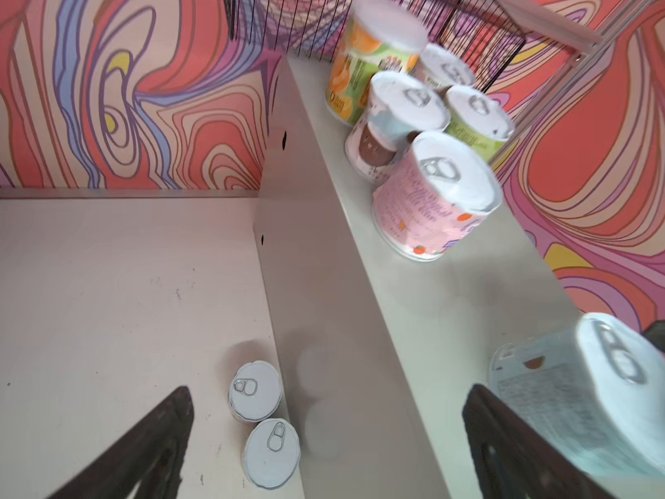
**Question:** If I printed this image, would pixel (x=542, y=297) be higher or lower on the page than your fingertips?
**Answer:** higher

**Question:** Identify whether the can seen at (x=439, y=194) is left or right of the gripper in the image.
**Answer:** right

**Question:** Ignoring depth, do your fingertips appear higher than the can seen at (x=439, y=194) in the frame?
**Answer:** no

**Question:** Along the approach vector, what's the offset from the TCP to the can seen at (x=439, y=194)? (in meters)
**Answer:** 0.11 m

